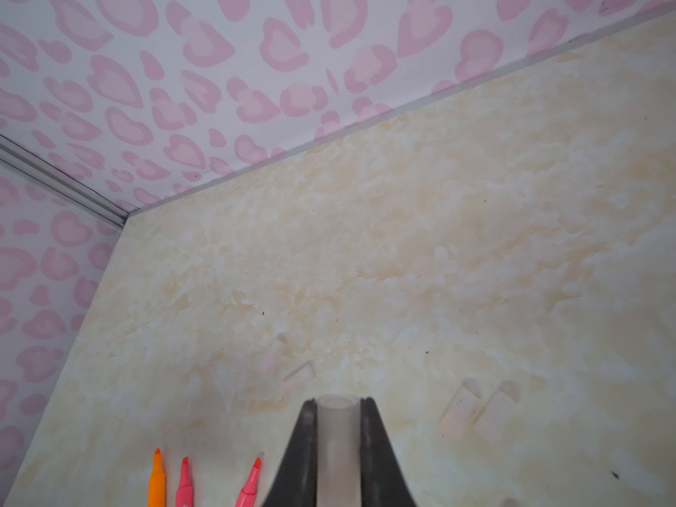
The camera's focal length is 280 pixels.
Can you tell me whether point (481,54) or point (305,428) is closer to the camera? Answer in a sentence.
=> Point (305,428) is in front.
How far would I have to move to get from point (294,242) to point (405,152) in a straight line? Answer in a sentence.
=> The distance is about 184 millimetres.
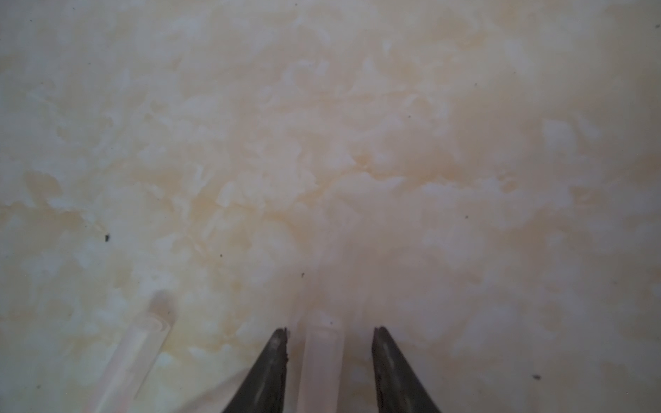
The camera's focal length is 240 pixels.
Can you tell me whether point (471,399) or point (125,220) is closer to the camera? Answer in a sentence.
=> Point (471,399) is in front.
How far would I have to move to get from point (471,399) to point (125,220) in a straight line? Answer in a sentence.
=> The distance is about 175 millimetres.
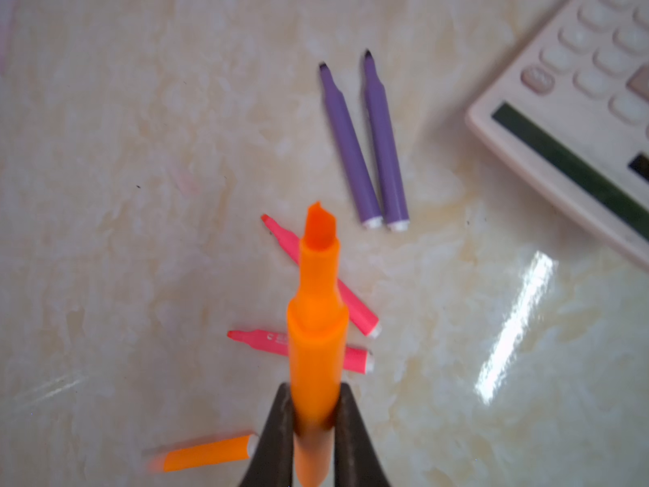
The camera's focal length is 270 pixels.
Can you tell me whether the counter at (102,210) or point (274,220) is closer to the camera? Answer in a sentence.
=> Point (274,220) is in front.
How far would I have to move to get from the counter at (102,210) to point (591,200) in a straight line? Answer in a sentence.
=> The distance is about 386 millimetres.
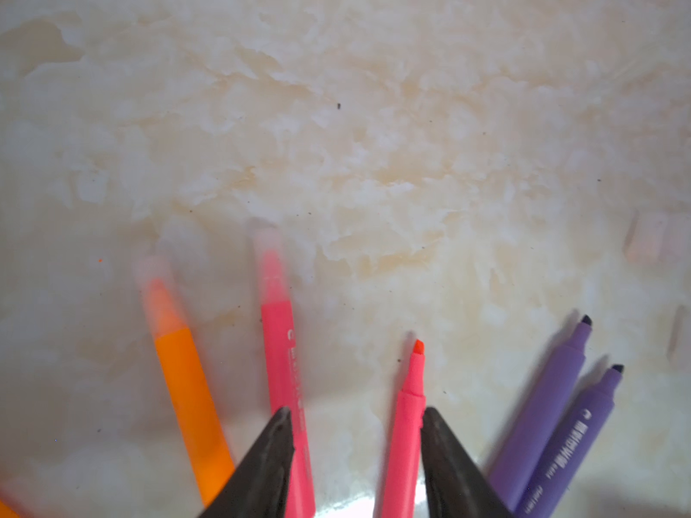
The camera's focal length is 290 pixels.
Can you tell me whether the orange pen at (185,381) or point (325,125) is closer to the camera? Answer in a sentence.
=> The orange pen at (185,381) is in front.
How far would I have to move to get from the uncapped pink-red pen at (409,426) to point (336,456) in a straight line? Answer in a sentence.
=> The distance is about 40 millimetres.
